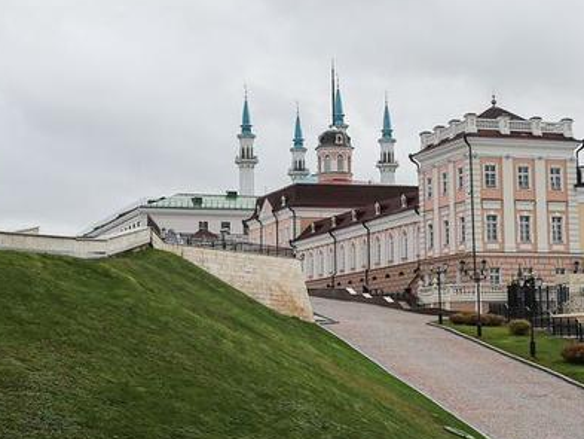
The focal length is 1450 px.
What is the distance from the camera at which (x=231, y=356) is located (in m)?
35.1

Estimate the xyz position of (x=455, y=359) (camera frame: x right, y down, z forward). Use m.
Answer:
(5.91, 5.07, 54.26)

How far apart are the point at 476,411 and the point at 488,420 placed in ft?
4.11

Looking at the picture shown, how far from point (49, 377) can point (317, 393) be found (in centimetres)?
875

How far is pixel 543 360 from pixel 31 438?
108 ft

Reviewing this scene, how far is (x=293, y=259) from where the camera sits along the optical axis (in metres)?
60.9

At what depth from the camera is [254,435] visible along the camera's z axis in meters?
28.9

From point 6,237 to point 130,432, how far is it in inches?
522

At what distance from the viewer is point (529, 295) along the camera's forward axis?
213ft

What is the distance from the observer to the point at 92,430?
84.8 feet

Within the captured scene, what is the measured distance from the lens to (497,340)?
199ft

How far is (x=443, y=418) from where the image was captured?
40.8 meters

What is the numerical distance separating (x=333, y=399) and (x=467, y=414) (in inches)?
376

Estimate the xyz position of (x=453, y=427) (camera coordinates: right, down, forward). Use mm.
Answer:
(4273, 5525, 39769)

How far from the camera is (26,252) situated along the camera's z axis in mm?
38364

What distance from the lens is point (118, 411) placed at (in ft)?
89.3

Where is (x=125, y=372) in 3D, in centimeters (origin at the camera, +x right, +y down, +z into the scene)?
(-343, 314, 2988)

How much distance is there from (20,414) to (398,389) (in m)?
20.6
